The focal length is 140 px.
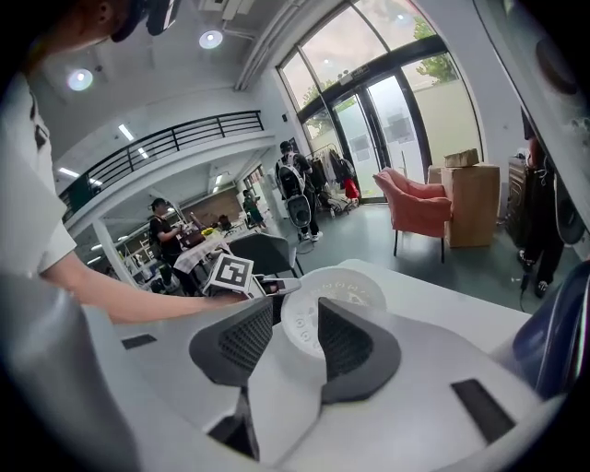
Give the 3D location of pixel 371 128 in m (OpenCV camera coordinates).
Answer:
(1.441, -1.931, 2.096)

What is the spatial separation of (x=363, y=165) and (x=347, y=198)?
31.35 inches

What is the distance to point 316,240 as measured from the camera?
232.9 cm

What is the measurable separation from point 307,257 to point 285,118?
3.57 m

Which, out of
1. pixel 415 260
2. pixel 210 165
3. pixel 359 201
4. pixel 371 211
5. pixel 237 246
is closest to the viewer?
pixel 237 246

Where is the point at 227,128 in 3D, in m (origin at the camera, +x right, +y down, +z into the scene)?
(-1.956, -2.951, 3.268)

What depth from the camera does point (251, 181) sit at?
5.50 metres

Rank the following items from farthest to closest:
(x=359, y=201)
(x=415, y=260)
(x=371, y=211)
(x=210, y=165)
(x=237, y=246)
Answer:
(x=210, y=165) > (x=359, y=201) > (x=371, y=211) > (x=415, y=260) > (x=237, y=246)

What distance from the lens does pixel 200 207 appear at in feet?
16.10

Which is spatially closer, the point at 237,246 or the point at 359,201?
the point at 237,246

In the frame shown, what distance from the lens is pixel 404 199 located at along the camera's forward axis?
1.00 m

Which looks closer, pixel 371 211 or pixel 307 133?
pixel 371 211

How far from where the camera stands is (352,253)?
1.65 meters

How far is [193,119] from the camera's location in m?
2.70

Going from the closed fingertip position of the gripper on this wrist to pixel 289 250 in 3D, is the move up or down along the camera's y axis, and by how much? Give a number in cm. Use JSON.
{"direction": "down", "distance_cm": 9.4}

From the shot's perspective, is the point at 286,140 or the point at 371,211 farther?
the point at 286,140

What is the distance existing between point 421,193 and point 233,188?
243.36 inches

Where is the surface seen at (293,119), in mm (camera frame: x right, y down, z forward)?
(-44, -2864, 3033)

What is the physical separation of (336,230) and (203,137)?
411.0 cm

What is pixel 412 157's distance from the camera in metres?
1.82

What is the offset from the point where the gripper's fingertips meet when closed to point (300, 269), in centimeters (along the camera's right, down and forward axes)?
(6.9, 36.8, 139.4)

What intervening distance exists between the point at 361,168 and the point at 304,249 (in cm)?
212.3

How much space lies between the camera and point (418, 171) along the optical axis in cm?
185.8

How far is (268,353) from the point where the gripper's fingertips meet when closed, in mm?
284

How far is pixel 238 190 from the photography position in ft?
18.58

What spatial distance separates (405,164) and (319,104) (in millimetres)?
2468

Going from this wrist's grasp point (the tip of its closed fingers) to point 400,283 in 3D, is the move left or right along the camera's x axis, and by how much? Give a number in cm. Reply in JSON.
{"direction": "right", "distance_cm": 26.3}
